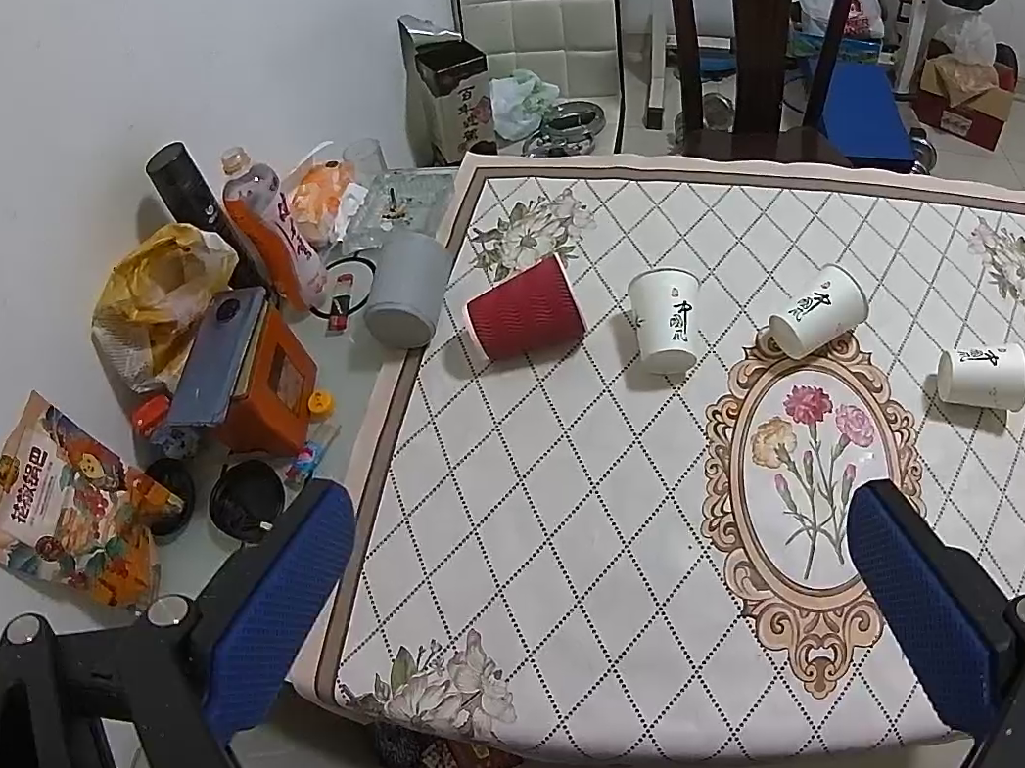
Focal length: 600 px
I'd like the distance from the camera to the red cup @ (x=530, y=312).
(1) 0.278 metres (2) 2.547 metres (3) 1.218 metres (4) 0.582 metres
(4) 0.582 metres
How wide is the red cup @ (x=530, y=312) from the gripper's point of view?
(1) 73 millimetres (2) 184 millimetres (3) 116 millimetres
(1) 73 millimetres
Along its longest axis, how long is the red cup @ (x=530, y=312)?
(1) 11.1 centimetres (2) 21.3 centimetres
(1) 11.1 centimetres
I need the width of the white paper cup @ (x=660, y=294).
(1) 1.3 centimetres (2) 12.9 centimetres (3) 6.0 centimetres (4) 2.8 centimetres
(3) 6.0 centimetres
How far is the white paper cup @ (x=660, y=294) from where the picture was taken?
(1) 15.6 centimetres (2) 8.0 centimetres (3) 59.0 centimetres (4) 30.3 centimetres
(3) 59.0 centimetres
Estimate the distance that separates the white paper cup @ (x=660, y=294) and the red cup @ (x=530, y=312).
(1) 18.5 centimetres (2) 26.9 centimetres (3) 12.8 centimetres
(3) 12.8 centimetres
